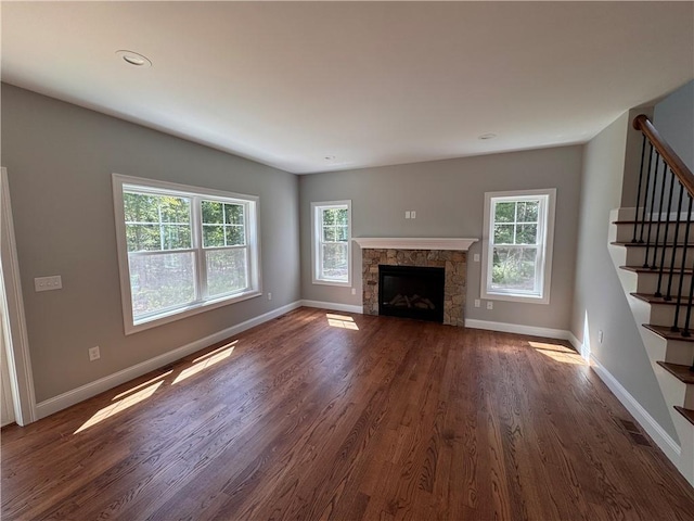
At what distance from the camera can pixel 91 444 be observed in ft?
6.57

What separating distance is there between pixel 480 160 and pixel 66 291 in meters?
4.98

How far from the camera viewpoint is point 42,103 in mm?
2234

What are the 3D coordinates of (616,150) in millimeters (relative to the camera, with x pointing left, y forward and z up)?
(-2581, 2705, 1054)

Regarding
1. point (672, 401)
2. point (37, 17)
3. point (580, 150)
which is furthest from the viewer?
point (580, 150)

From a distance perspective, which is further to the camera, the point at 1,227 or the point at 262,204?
the point at 262,204

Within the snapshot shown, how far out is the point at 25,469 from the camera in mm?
1793

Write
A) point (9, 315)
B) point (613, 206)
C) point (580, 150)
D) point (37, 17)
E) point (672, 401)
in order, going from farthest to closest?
point (580, 150) > point (613, 206) > point (9, 315) > point (672, 401) > point (37, 17)

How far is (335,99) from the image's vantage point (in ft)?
7.61

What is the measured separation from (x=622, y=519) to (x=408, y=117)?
10.1 feet

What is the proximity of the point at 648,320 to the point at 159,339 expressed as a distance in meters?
4.43

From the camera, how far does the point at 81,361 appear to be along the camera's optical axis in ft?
8.29

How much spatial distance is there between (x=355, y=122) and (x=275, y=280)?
3070 mm

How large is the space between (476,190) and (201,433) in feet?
14.2

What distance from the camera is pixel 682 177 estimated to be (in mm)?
1830

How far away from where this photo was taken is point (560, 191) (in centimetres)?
372

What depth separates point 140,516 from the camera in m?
1.49

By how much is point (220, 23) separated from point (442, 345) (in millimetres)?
3754

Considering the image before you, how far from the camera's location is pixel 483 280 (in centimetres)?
425

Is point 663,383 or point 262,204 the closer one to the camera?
point 663,383

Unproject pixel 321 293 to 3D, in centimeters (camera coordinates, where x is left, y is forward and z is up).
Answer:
(50, 550, -64)

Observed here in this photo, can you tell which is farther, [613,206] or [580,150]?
[580,150]

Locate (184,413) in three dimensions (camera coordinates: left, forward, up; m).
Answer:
(1.35, 2.34, -1.26)
